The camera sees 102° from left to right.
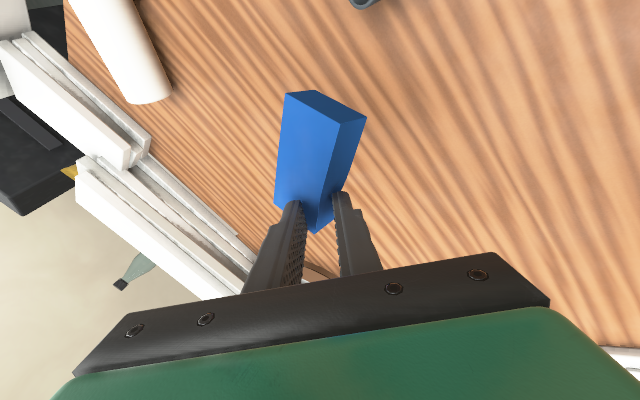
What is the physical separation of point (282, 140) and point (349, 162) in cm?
4.6

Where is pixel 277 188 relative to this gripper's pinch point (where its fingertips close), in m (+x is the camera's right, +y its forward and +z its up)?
(-0.032, 0.009, 0.017)

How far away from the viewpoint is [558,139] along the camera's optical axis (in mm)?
239

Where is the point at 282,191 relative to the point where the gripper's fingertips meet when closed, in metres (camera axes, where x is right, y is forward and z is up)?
(-0.028, 0.006, 0.014)

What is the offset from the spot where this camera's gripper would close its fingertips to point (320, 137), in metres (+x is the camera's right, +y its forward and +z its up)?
(0.001, -0.039, 0.044)

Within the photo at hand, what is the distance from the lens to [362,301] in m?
0.064

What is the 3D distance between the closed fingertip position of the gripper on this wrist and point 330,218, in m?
0.015

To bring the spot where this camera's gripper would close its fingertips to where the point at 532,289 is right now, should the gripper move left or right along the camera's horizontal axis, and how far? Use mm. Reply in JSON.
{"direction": "right", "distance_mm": 47}

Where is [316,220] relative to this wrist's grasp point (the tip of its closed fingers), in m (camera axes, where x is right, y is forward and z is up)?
(-0.002, -0.006, -0.006)

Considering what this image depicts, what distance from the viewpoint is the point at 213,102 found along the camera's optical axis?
398 mm

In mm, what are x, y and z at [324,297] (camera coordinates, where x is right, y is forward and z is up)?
(1, 68, -26)

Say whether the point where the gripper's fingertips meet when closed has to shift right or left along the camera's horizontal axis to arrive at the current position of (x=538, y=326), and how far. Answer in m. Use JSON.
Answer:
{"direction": "right", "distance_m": 0.041}

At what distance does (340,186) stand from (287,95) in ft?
0.222

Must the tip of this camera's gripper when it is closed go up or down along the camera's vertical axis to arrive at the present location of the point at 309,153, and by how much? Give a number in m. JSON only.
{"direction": "up", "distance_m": 0.037}

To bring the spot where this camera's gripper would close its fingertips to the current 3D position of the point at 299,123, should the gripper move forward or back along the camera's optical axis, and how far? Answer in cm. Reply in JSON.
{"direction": "back", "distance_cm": 3.1}

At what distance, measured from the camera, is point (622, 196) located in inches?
9.73

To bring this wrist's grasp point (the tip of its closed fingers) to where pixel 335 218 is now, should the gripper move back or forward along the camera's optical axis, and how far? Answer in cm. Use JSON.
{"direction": "back", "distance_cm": 4.6}

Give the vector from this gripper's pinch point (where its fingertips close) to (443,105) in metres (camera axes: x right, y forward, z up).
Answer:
(0.126, 0.076, 0.104)

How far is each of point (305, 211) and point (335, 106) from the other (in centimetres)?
7.4

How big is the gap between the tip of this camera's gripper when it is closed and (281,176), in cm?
3.7
